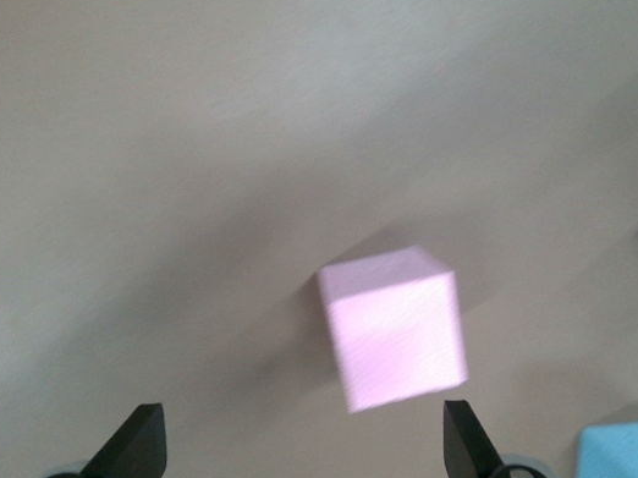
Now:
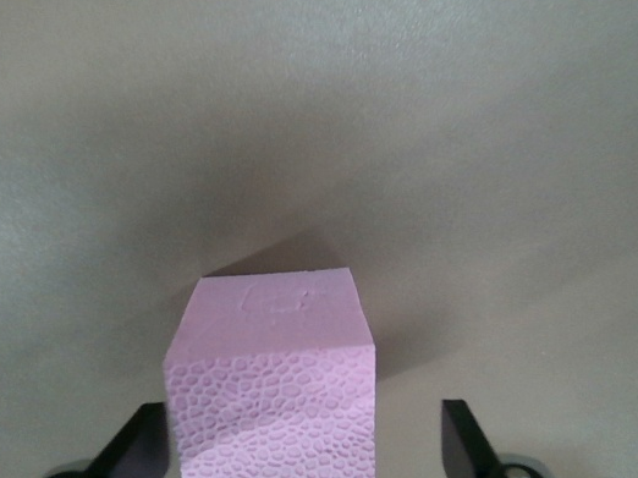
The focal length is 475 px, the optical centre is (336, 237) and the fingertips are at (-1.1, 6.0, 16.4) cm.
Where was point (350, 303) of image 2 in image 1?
[425, 259]
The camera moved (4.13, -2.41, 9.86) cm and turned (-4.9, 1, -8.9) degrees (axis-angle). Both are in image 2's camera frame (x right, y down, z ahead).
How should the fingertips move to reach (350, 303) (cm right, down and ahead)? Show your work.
Match in image 1: (425, 259)
Lens distortion: small
With the camera's turn undone = (425, 259) rotated by (4.9, -1, 8.9) degrees = (415, 231)
Disparity in y = 231 - 303 = -72 px
Pixels from centre = 231 - 237 = -6 px
Depth = (focal length × move down - pixels from centre × move ahead) / disparity = (475 × (-2.41) - (-6) × 9.86) / (-72) = (-1144.75 - (-59.16)) / (-72) = -1085.59 / (-72) = 15.1 cm
Right of the camera = (x - centre x) × depth / focal length = (350 - 336) × 15.1 / 475 = 0.4 cm
Down from the camera = (y - centre y) × depth / focal length = (303 - 237) × 15.1 / 475 = 2.1 cm
Offset = (right, down, depth) - fingertips = (0.4, 2.1, 15.1) - (-1.1, 6.0, 16.4) = (1.5, -3.9, -1.3) cm
Is that point where the fingertips would close? no
